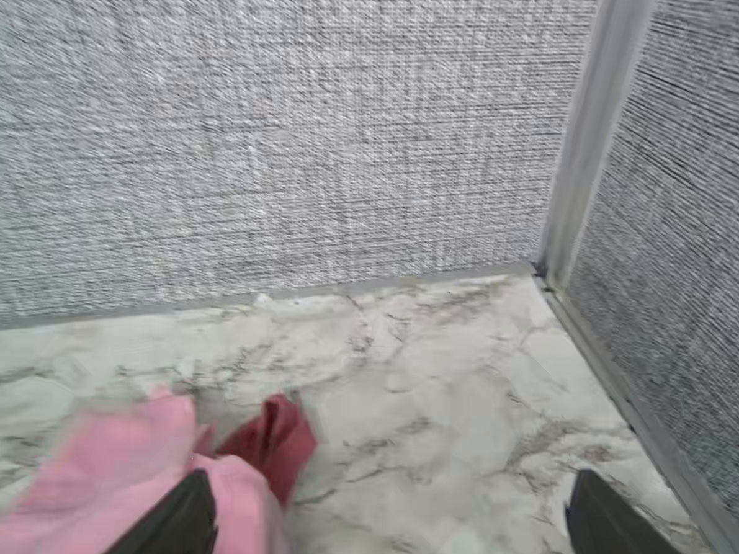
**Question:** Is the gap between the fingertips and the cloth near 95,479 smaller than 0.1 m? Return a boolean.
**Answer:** false

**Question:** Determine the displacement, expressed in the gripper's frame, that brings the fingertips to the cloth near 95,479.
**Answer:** 0.189 m left, 0.152 m down, 0.119 m forward

